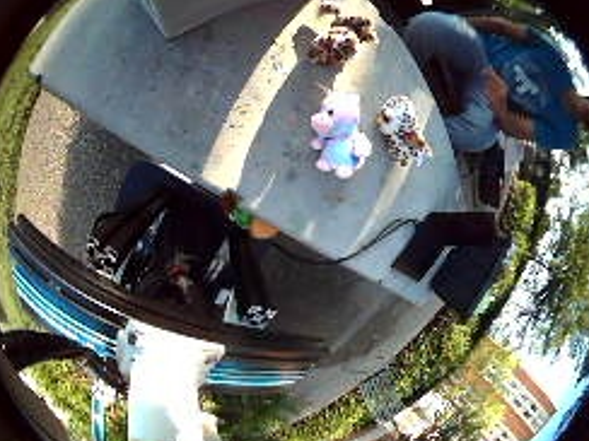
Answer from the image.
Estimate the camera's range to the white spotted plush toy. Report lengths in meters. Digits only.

0.318

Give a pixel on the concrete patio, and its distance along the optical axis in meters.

184,90, 0.224 metres

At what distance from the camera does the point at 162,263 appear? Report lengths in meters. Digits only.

0.351

